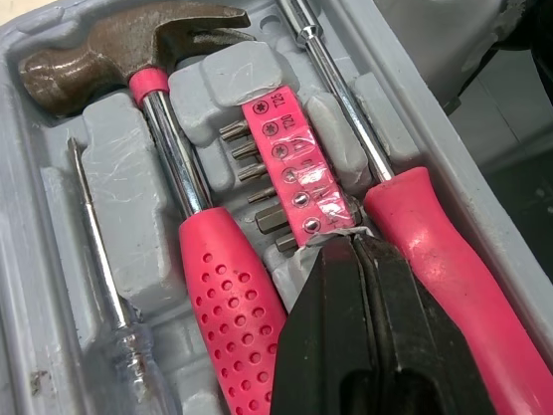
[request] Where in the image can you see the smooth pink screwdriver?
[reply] (447, 257)
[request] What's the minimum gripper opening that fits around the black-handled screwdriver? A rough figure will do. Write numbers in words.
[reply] Not visible
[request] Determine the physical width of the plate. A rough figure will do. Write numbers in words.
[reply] Not in view
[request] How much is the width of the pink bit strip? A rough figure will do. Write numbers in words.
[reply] Sixteen millimetres
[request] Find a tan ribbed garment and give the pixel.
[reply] Not visible
